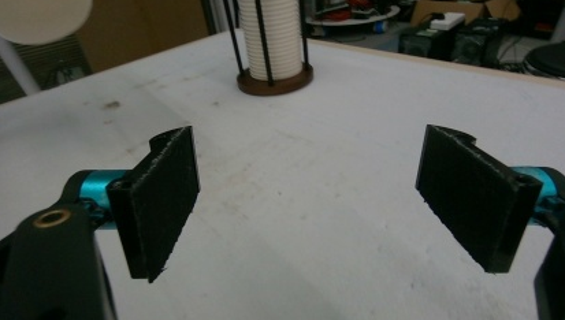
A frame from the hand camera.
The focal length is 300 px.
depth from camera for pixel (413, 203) 20.6 centimeters
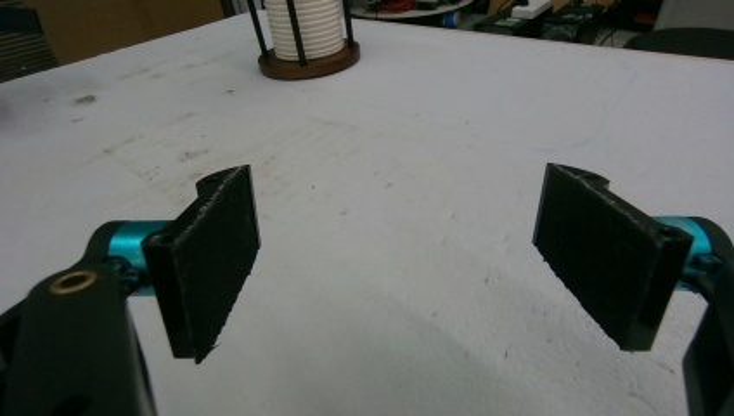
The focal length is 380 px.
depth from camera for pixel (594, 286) 8.4 centimeters
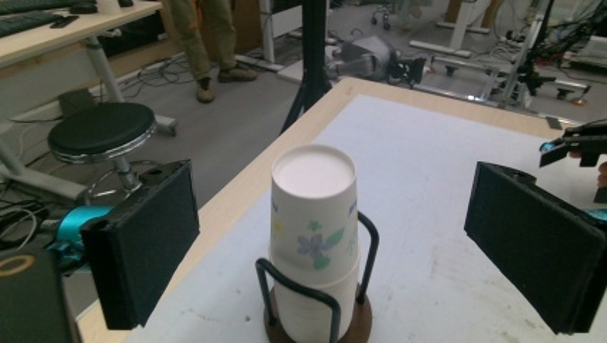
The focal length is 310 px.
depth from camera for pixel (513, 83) 165.9 centimeters
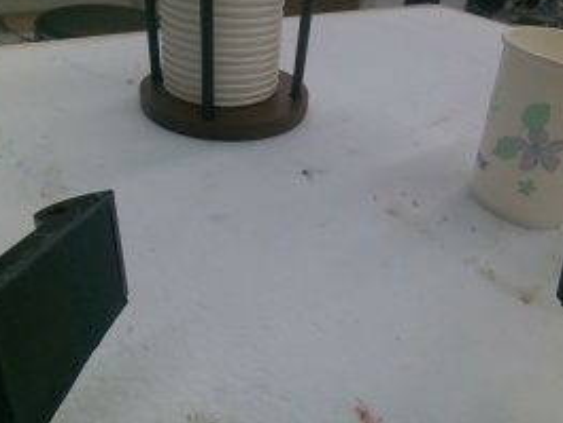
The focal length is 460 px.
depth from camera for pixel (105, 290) 8.9 centimeters
